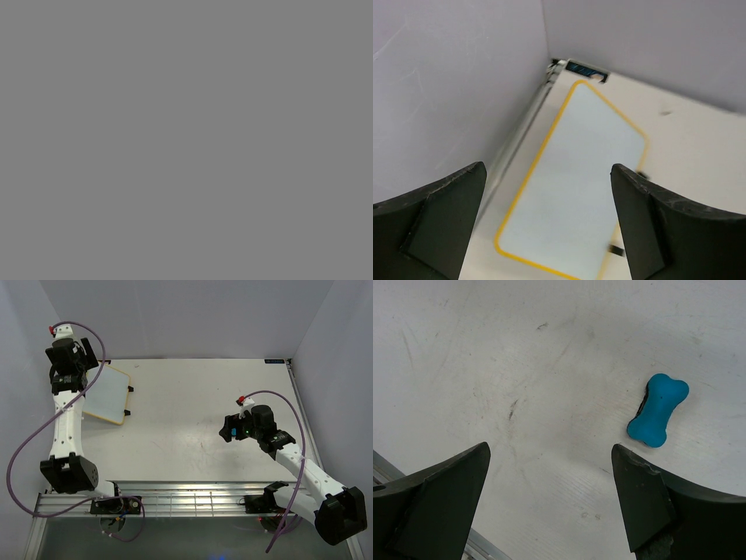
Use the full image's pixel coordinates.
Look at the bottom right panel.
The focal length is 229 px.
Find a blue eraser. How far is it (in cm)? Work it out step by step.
Pixel: (657, 410)
Edges: (642, 442), (672, 378)
Span in the image = √((672 - 642)² + (442 - 378)²) = 71 px
Actual span ≈ 6.9 cm
Depth = focal length · actual span / span in the image = 229 · 6.9 / 71 = 22.3 cm
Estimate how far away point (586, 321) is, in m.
0.272
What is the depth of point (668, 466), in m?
0.241
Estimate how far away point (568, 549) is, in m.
0.264
